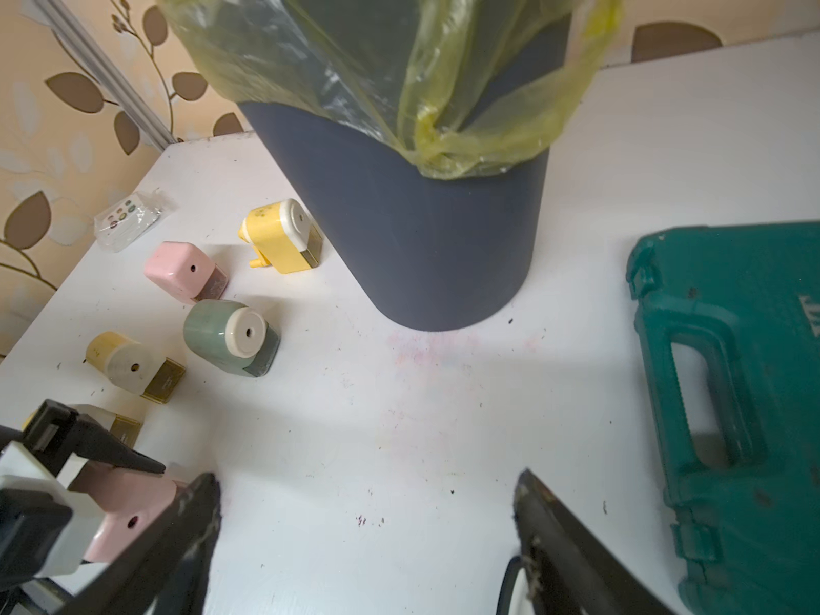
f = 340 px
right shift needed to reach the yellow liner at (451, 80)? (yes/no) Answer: yes
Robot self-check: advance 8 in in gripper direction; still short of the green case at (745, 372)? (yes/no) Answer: no
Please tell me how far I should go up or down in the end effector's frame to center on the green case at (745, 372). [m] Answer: It's 0.043 m down.
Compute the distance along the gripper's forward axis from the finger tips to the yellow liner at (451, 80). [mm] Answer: Close to 102 mm.
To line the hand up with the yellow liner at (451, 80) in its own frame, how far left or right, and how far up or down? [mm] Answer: Move 33 mm right and 101 mm up.
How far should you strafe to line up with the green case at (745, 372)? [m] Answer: For the green case at (745, 372): 0.232 m right.
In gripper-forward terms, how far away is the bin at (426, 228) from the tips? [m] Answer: The bin at (426, 228): 0.164 m.
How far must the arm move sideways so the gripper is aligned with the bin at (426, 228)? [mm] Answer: Best guess: 38 mm right.
